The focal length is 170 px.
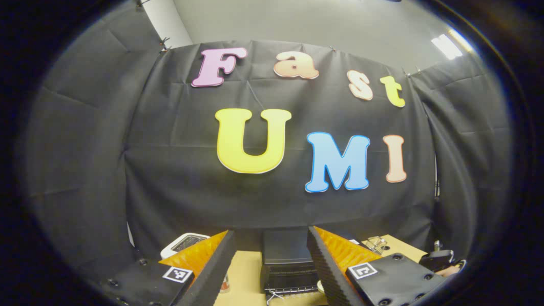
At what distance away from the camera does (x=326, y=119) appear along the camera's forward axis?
79.0cm

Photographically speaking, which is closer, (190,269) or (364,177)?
(190,269)

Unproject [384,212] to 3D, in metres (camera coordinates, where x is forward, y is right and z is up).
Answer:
(0.716, 0.649, -0.376)

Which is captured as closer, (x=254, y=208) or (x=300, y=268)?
(x=300, y=268)

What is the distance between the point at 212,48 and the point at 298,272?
4.673 feet

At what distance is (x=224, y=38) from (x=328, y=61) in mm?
1687

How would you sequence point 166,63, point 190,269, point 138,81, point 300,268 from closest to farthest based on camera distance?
point 190,269 → point 300,268 → point 138,81 → point 166,63

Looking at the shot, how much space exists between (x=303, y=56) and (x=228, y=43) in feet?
1.675

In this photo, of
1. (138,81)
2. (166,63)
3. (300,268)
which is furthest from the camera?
(166,63)

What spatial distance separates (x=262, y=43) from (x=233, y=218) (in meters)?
1.194

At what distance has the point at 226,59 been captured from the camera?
2.699 ft

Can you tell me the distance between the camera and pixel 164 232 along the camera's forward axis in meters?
0.619

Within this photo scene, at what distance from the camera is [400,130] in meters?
0.804

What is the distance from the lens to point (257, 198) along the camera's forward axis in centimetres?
70.3

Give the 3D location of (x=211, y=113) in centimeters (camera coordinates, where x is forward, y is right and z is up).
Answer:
(75.2, -29.7, 22.8)

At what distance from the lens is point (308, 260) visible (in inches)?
14.08

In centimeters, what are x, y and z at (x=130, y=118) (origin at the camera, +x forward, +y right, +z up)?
(60.0, -73.8, 21.5)

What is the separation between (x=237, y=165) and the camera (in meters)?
0.709

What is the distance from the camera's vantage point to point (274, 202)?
2.329ft

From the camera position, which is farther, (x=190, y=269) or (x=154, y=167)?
(x=154, y=167)

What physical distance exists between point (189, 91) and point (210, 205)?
688 millimetres

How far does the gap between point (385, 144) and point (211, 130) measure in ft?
3.118

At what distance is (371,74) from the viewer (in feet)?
2.797
